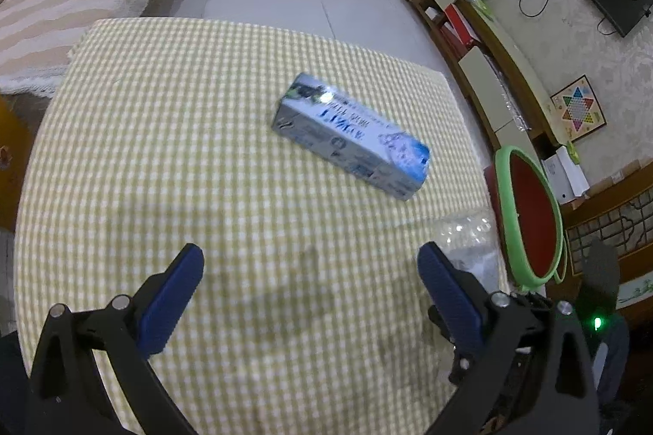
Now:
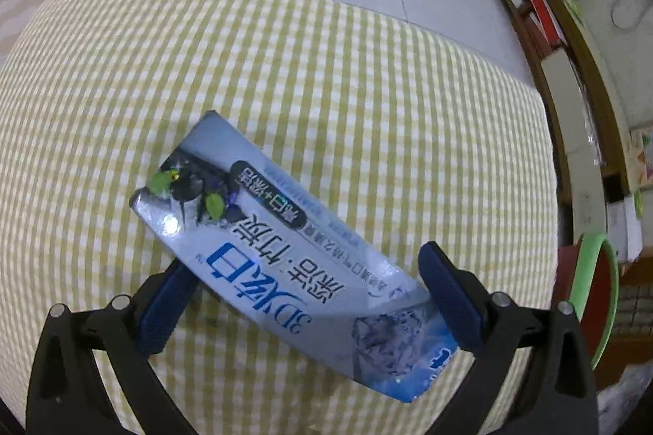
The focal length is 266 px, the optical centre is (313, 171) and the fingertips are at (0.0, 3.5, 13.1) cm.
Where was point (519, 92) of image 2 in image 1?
[428, 80]
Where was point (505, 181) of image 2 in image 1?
[432, 146]
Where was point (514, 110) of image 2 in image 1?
[426, 90]
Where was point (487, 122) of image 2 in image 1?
[409, 105]
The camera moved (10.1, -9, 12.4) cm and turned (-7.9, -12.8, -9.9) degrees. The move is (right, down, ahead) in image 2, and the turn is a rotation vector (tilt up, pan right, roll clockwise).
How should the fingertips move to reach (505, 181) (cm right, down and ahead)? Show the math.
Same point in image 1: (432, 146)
Lens distortion: too large to triangulate
Depth ≈ 14.7 cm
Right of the camera ≈ 13.1 cm
Down from the camera ≈ 0.7 cm
Offset = (right, down, depth) − fingertips = (13.1, 0.7, 14.7) − (0.0, 3.5, 13.1) = (13.1, -2.8, 1.6) cm
Would the fingertips close on that exact spot? no
